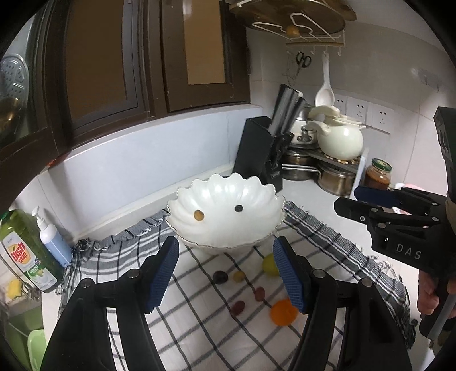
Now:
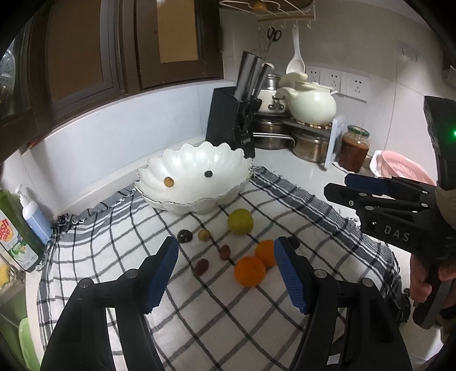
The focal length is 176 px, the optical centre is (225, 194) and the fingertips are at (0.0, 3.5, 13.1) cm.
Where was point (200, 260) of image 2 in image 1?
[237, 301]
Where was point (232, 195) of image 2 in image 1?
[269, 238]
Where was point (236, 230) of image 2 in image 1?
[269, 271]
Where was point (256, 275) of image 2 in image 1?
[289, 316]
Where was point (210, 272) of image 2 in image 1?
[245, 312]
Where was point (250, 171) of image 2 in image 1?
[284, 213]
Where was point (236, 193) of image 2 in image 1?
[272, 236]
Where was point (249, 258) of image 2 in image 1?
[283, 302]
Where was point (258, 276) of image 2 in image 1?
[291, 317]
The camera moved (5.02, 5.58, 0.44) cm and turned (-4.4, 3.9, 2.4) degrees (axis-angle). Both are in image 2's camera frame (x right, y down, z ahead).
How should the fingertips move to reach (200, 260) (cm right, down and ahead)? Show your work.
Same point in image 1: (237, 301)
Lens distortion: too large to triangulate
Depth ≈ 26.9 cm
Right of the camera ≈ -4.1 cm
Down from the camera ≈ 10.7 cm
Offset = (right, down, depth) - fingertips = (-4.1, 10.7, 26.9) - (0.0, 3.5, 13.1) = (-4.1, 7.2, 13.8) cm
Would the fingertips close on that exact spot? no
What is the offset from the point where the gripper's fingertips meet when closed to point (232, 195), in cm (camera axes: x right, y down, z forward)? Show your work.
Same point in image 1: (269, 238)
Lens distortion: too large to triangulate
Depth ≈ 34.5 cm
Right of the camera = (x - centre x) × depth / focal length = (232 - 225) × 34.5 / 176 = 1.4 cm
Down from the camera = (y - centre y) × depth / focal length = (195 - 194) × 34.5 / 176 = 0.2 cm
Offset = (right, down, depth) - fingertips = (1.4, 0.2, 34.5) - (0.0, 3.5, 13.1) = (1.4, -3.3, 21.4) cm
Would the fingertips close on that exact spot? no
